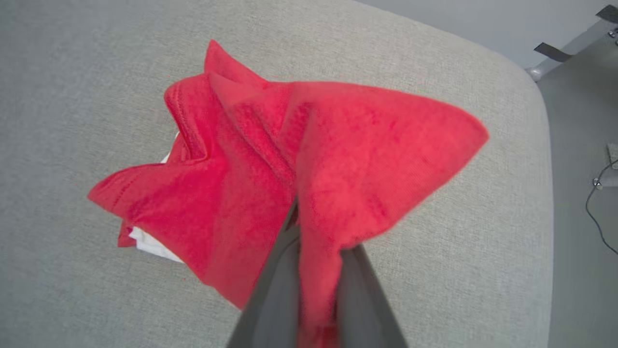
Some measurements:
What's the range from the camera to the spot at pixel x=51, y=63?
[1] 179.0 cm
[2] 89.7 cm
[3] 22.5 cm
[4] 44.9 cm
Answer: [3] 22.5 cm
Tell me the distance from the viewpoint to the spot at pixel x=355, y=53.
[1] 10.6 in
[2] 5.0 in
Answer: [1] 10.6 in
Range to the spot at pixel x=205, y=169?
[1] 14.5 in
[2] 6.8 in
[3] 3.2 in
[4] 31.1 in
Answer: [2] 6.8 in
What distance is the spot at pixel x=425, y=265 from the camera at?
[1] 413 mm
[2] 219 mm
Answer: [2] 219 mm
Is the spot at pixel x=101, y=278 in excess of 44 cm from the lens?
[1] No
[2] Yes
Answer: [1] No
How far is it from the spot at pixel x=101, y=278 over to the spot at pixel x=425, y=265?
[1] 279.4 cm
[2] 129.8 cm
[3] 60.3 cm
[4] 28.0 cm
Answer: [4] 28.0 cm
